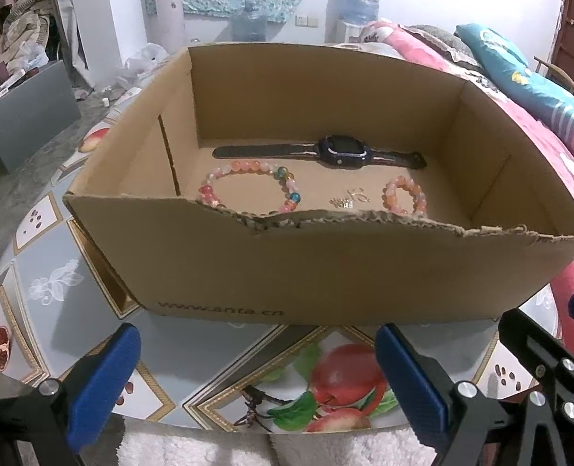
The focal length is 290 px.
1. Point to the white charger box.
I can't find the white charger box in this picture.
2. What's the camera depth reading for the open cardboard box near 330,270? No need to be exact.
approx. 5 inches
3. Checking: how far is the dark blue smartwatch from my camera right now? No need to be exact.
approx. 11 inches
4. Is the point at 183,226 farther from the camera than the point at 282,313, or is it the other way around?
the point at 282,313
